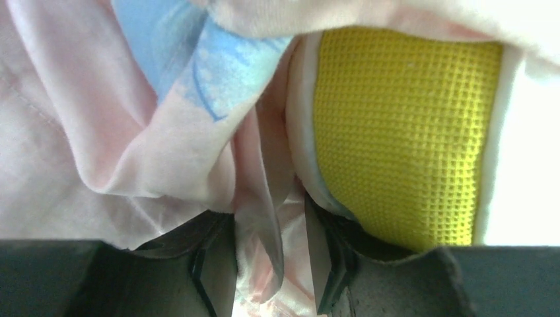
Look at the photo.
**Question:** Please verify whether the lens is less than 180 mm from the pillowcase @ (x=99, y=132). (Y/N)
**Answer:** Y

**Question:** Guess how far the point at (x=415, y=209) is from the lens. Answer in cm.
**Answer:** 7.9 cm

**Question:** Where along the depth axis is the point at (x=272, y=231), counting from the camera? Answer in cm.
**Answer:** 12.5 cm

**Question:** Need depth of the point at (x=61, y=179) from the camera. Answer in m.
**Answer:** 0.101 m

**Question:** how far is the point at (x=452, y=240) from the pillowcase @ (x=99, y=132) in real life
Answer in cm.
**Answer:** 12.0 cm

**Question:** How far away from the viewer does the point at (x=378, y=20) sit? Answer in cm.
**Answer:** 7.0 cm

